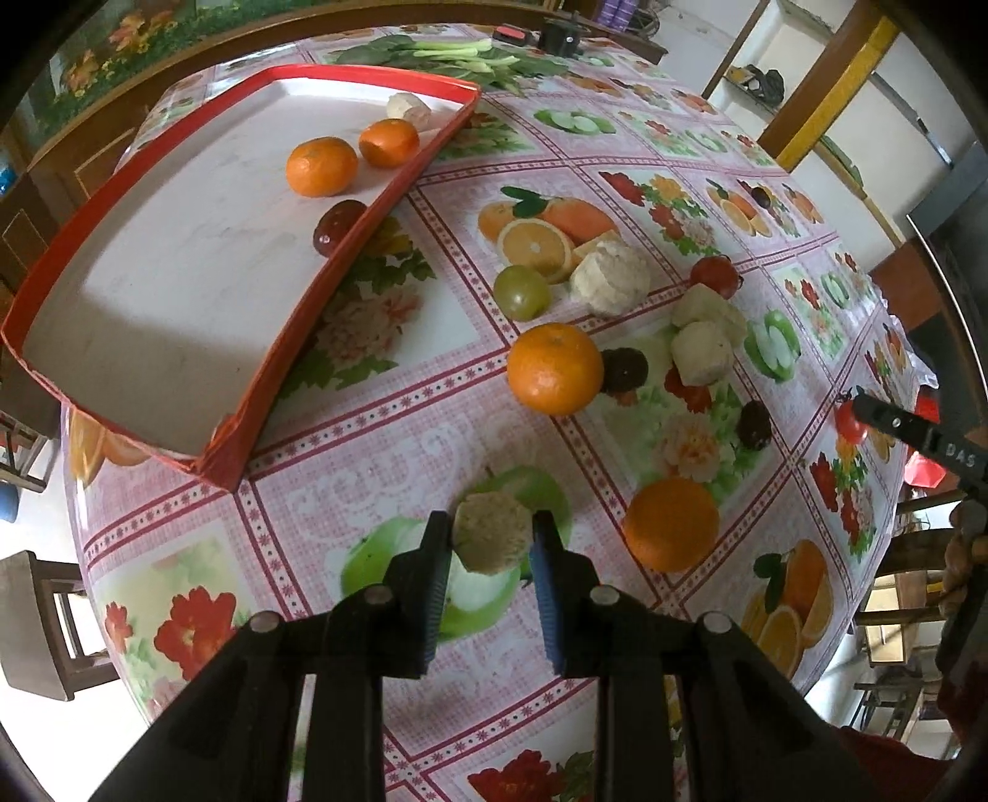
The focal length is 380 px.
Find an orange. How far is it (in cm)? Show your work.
Location: (554, 363)
Opposite edges: (507, 369), (603, 369)
Size in the image = 603 - 507 = 96 px
Physical size: about 3.4 cm
Depth = focal length * physical size / size in the image = 380 * 3.4 / 96 = 13.5 cm
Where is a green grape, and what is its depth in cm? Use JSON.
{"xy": [523, 293], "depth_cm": 14.6}
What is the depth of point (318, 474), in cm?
12.1
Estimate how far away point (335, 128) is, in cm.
18.2
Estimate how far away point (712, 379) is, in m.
0.16
